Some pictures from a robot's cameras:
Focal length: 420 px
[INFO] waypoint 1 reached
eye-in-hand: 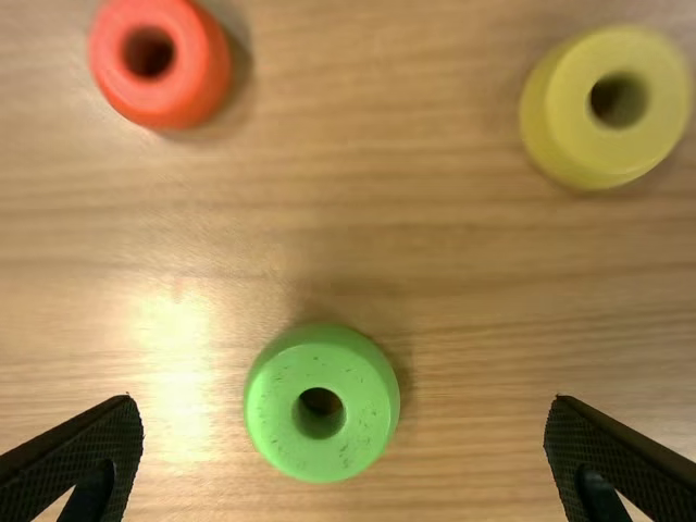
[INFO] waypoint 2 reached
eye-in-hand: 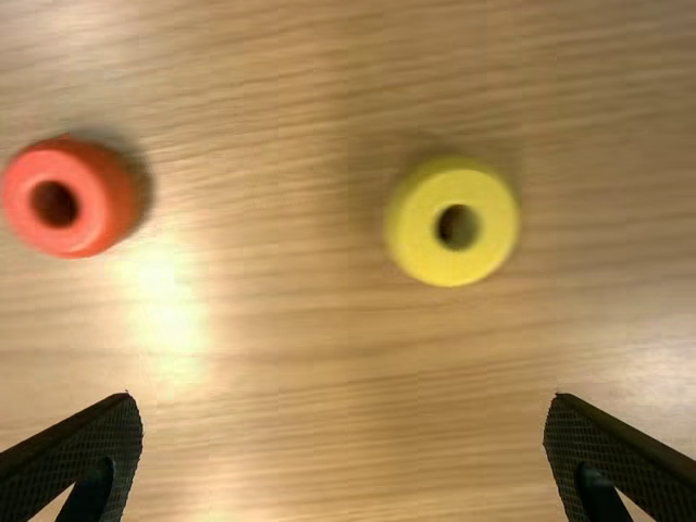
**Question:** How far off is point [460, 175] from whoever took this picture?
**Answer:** around 14.5 cm

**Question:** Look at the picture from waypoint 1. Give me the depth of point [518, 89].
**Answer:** around 14.4 cm

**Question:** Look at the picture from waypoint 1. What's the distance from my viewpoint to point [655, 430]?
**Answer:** around 15.3 cm

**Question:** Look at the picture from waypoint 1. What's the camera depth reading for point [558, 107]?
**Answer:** around 12.5 cm

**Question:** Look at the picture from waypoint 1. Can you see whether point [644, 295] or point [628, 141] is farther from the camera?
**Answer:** point [644, 295]

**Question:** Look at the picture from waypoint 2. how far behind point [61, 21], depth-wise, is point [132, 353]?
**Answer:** around 4.0 cm

